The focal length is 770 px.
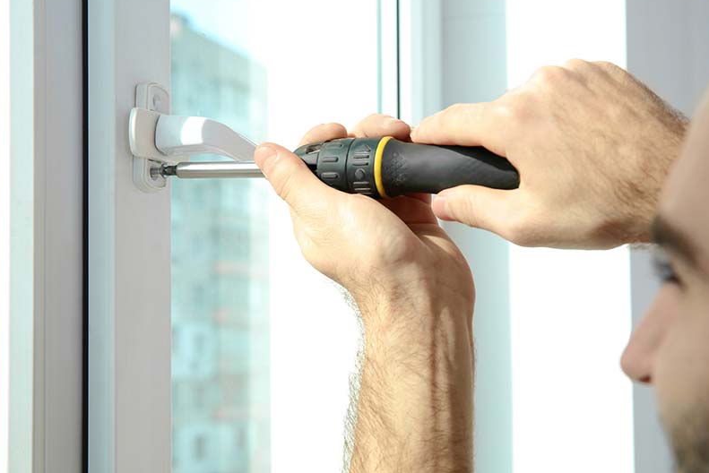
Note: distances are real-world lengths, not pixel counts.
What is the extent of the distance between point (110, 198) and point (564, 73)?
0.33 meters

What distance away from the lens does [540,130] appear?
0.47 meters

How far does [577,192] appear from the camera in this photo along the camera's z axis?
18.6 inches

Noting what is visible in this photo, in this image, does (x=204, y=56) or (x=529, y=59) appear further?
(x=529, y=59)

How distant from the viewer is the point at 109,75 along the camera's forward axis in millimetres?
553

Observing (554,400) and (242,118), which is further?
(554,400)

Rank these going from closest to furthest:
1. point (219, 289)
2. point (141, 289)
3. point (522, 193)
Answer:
point (522, 193)
point (141, 289)
point (219, 289)

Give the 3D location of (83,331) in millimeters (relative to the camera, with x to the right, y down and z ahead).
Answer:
(-195, 69, 561)

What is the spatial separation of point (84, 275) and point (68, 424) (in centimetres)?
10

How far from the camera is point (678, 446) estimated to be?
0.73 ft

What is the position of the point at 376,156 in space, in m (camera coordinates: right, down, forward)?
(0.01, -0.05, 0.50)

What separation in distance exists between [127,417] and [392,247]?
0.76 ft

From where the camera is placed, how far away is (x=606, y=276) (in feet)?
3.19

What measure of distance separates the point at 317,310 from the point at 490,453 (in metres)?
0.37

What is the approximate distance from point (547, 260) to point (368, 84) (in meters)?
0.32

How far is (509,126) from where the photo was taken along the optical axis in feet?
1.54

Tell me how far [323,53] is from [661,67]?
497 millimetres

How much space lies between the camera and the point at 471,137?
1.59ft

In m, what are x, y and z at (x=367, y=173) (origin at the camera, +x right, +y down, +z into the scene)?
(0.01, -0.04, 0.50)

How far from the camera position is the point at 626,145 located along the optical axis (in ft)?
1.60

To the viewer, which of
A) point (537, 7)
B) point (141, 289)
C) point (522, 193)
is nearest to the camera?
point (522, 193)

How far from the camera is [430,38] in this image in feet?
3.51
